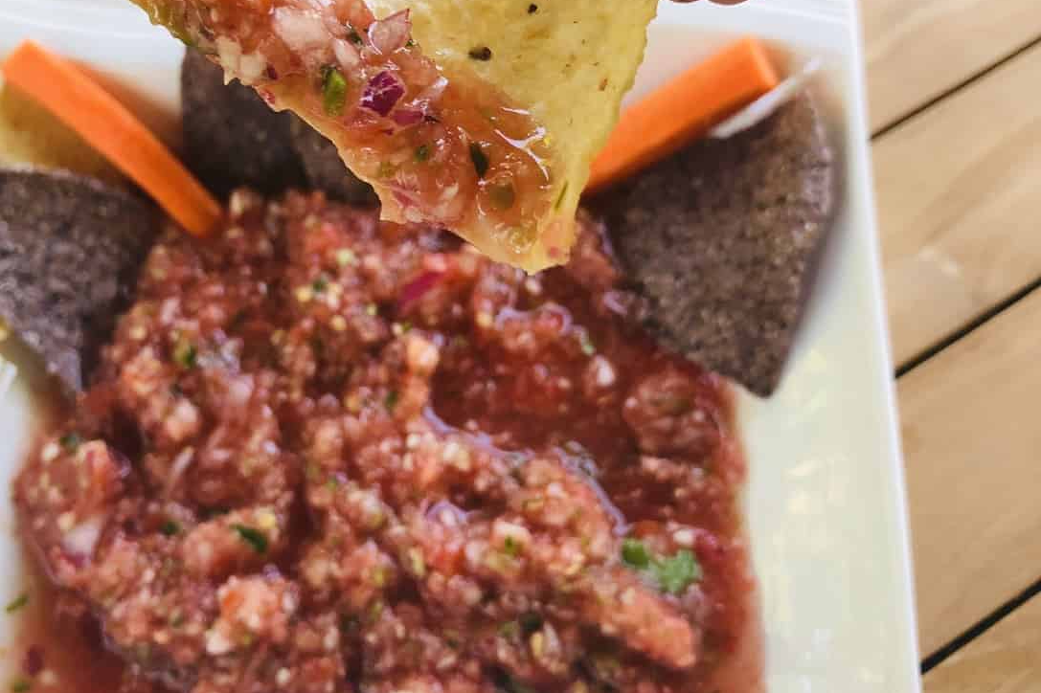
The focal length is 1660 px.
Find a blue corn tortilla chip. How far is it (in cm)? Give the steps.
Pixel: (731, 240)
Edge pixels: (693, 360), (803, 90)
Span in the image = sqrt((803 - 693)**2 + (360 - 90)**2) = 292 px
True span ~ 4.3 cm
Depth = focal length * true span / span in the image = 1660 * 4.3 / 292 = 24.4 cm
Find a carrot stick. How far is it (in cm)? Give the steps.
Pixel: (111, 133)
Edge pixels: (13, 49), (215, 223)
Span in the image = sqrt((215 - 13)**2 + (223 - 49)**2) = 267 px
True span ~ 4.1 cm
Depth = focal length * true span / span in the image = 1660 * 4.1 / 267 = 25.5 cm
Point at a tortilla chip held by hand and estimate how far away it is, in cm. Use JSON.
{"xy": [424, 16], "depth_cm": 19.7}
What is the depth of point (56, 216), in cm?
25.1
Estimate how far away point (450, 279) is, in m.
0.25
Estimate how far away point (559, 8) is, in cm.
19.7
